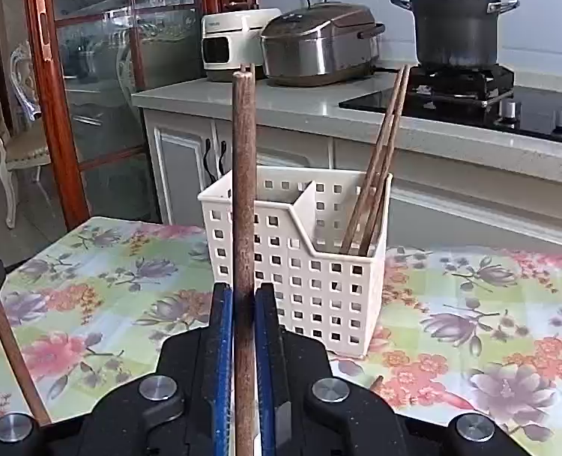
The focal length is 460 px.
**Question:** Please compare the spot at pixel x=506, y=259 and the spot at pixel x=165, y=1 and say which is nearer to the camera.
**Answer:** spot at pixel x=506, y=259

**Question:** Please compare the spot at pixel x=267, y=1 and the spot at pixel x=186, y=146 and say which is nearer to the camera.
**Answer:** spot at pixel x=186, y=146

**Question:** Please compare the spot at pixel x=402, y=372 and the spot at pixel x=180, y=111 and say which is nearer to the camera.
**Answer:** spot at pixel x=402, y=372

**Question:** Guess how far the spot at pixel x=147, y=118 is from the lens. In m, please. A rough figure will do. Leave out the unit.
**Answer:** 1.4

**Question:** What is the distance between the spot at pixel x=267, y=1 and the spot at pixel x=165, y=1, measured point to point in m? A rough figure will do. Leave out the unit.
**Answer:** 0.4

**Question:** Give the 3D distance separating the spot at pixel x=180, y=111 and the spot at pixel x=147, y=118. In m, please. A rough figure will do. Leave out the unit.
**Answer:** 0.2

